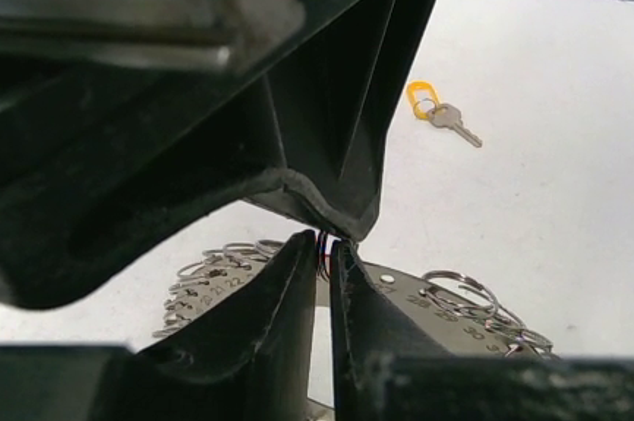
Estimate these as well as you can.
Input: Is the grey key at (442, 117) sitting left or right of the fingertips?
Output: right
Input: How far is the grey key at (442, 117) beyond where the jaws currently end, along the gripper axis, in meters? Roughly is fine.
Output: 0.25
